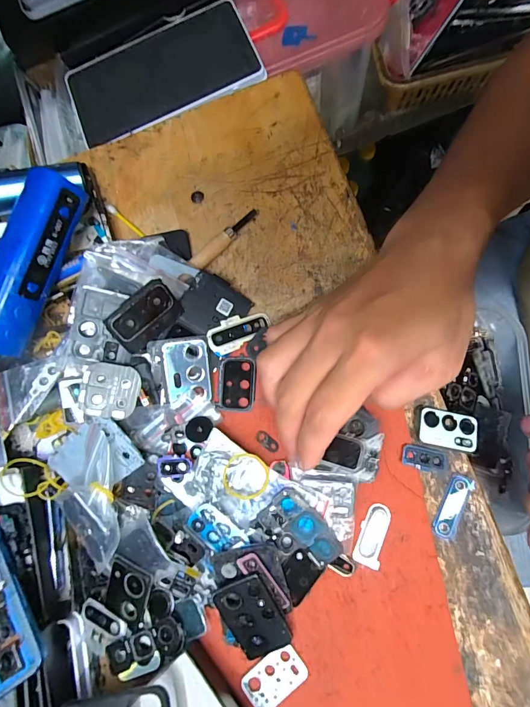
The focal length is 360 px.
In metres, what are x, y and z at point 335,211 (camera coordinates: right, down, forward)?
(0.054, -0.109, 0.277)

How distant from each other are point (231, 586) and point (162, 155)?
1.061ft

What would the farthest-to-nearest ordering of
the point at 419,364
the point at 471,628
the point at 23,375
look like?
the point at 23,375
the point at 471,628
the point at 419,364

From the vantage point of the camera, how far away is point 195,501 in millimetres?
230

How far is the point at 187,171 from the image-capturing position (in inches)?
11.77

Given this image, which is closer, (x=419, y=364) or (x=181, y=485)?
(x=419, y=364)

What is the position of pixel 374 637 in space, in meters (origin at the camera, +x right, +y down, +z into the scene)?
(0.066, 0.172, 0.222)

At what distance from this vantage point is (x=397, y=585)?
225mm

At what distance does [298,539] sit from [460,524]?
10.4 cm

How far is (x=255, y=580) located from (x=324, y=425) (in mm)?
106

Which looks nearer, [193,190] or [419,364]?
[419,364]

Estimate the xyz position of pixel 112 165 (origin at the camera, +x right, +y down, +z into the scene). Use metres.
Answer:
(-0.130, -0.160, 0.308)

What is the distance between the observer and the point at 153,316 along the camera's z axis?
236 millimetres

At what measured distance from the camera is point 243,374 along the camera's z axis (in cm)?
26.0

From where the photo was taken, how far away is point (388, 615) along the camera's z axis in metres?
0.223

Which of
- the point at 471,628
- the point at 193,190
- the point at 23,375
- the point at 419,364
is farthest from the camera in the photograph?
the point at 193,190

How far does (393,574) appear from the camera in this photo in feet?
0.743

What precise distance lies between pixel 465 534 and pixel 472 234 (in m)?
0.184

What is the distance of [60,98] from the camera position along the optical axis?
422 millimetres

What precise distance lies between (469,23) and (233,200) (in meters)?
0.375

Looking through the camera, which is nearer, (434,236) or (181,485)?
(434,236)

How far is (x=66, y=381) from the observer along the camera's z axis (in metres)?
0.229
